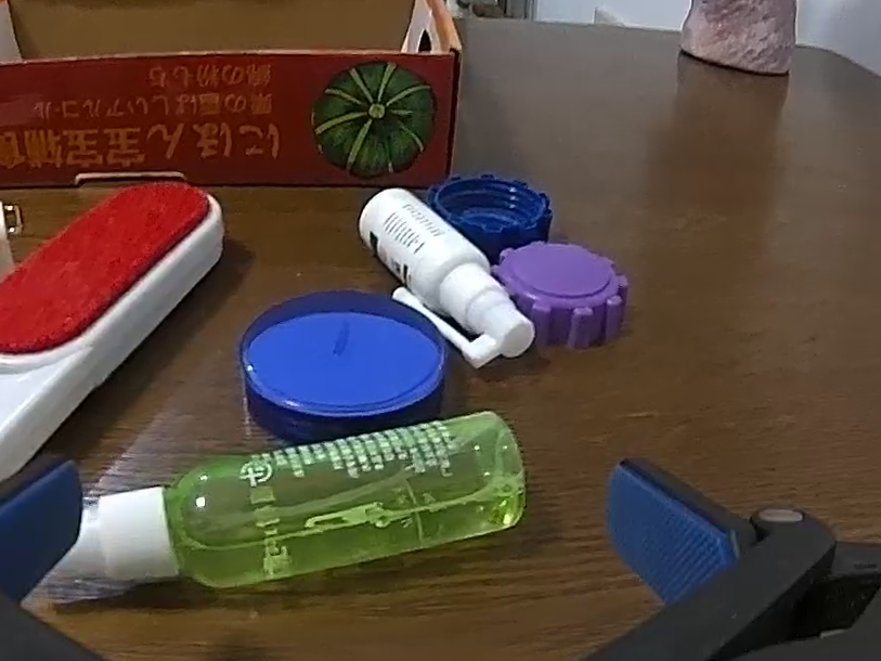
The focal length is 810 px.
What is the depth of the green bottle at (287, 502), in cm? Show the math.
Actual size: about 3.1 cm
Edge pixels: (278, 449), (300, 574)
Apparent size = sqrt((300 - 278)^2 + (574 - 449)^2) = 127 px
Distance = focal length * actual size / apparent size = 810 * 3.1 / 127 = 19.8 cm
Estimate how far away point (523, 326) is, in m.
0.262
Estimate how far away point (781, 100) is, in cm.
55.9
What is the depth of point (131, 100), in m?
0.371
